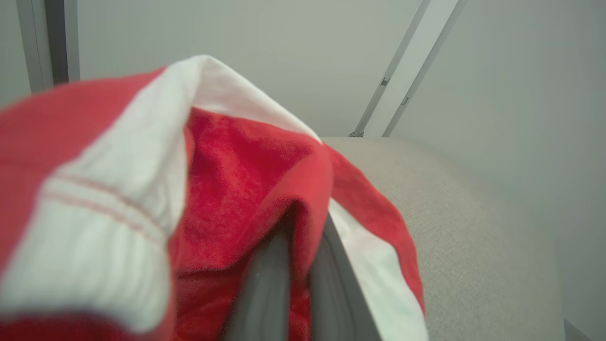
Input: Depth-wise, the point at (467, 261) or the point at (543, 34): which comes first?
Output: The point at (467, 261) is nearer.
Input: Give the depth of the point at (492, 101) relative to the camera.
Output: That's 778 mm.
Input: Checking: how far is the point at (378, 127) from my camera right now?
Output: 1171 mm, roughly.
Input: For this image, determine the depth of the point at (343, 67).
Output: About 852 mm from the camera.
Input: Kindly provide the distance between the point at (467, 261) and the point at (492, 101).
Output: About 745 mm, straight-line.
